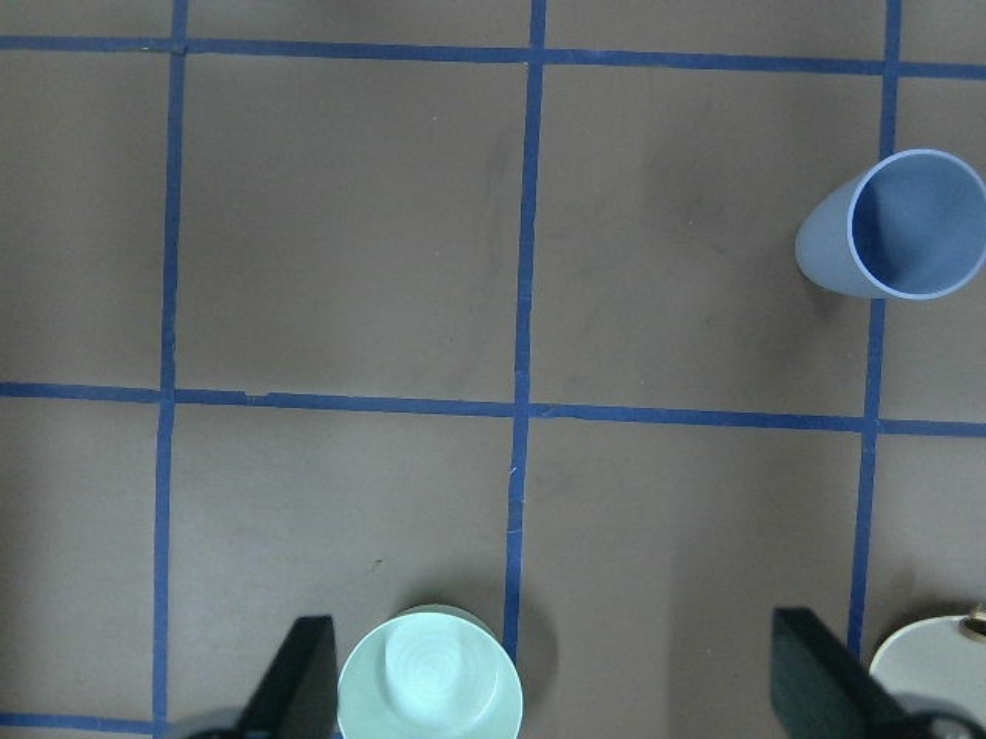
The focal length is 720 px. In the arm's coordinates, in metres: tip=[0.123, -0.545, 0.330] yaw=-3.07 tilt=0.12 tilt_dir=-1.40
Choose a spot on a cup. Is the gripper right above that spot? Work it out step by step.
Cup: at (898, 234)
Spot straight below the gripper: (525, 464)
Offset right in the picture ≈ 0.241 m
Offset up in the picture ≈ 0.143 m
Picture right, in the arm's axes = (cos(yaw), sin(yaw)) = (cos(-3.07), sin(-3.07)) = (-0.997, -0.072)
Picture up, in the arm's axes = (-sin(yaw), cos(yaw)) = (0.072, -0.997)
Move = offset right · picture right + offset up · picture up = 0.241 · (-0.997, -0.072) + 0.143 · (0.072, -0.997) = (-0.230, -0.160) m
New position = tip + move = (0.123, -0.545) + (-0.230, -0.160) = (-0.107, -0.705) m
Distance to move = √((-0.230)² + (-0.160)²) = 0.280 m
Lined up (within 0.02 m)? 0.280 ≥ 0.02, so no
